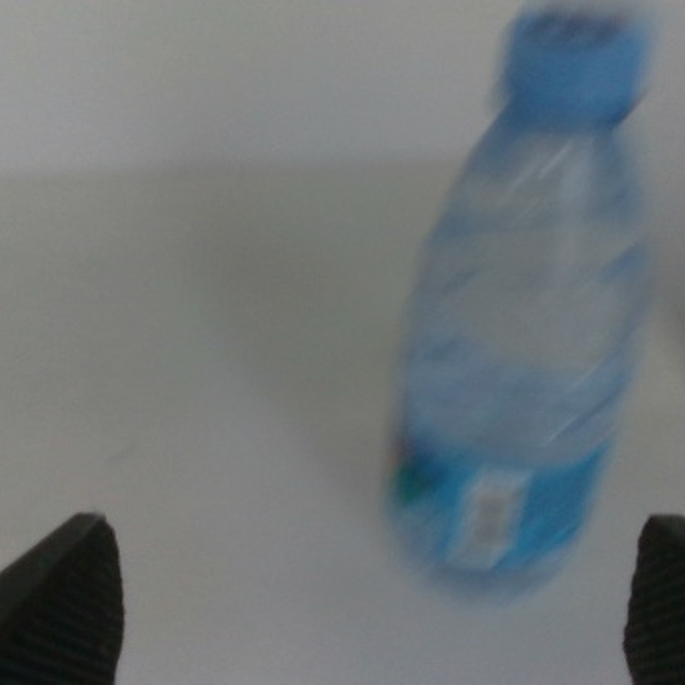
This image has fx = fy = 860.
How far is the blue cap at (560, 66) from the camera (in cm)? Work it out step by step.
Physical span: about 3.1 cm
Edge pixels: (507, 62), (642, 73)
Apparent span = sqrt((642 - 507)^2 + (73 - 62)^2) = 135 px
Depth = focal length * physical span / apparent span = 860 * 3.1 / 135 = 19.7 cm
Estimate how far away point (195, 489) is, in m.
0.310
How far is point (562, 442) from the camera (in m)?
0.242
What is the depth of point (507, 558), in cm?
26.5
